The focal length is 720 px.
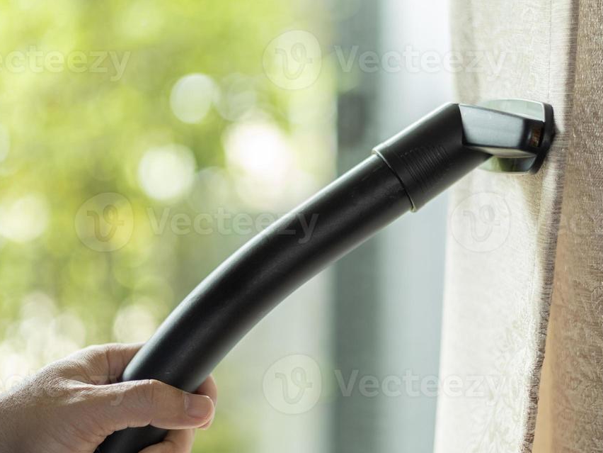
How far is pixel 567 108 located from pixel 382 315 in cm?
47

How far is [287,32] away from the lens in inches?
32.8

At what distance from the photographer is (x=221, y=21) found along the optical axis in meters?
0.82

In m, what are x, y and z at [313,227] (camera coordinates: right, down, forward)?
(0.01, 0.00, 0.48)

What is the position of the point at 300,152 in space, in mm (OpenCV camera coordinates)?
(-1, -86, 848)

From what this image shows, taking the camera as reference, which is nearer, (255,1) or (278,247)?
(278,247)

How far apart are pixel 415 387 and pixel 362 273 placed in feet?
0.52

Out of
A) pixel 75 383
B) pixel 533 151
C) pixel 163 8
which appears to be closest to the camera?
pixel 533 151

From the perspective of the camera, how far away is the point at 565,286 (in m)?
0.50

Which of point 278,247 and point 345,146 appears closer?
point 278,247

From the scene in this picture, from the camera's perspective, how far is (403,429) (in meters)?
0.89

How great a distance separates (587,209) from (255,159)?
45 centimetres

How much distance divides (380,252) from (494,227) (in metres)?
0.28

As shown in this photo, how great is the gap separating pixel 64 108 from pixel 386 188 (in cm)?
47

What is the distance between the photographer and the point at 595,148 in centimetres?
46

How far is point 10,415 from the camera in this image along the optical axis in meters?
0.59

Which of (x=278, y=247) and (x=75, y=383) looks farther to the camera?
(x=75, y=383)

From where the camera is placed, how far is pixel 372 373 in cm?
88

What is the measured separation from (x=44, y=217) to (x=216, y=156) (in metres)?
0.20

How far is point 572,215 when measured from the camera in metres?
0.48

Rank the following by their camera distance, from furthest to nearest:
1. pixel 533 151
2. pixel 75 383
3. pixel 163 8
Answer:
1. pixel 163 8
2. pixel 75 383
3. pixel 533 151

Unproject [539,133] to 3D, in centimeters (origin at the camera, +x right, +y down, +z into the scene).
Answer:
(16, -6, 47)

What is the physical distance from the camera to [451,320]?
0.70m
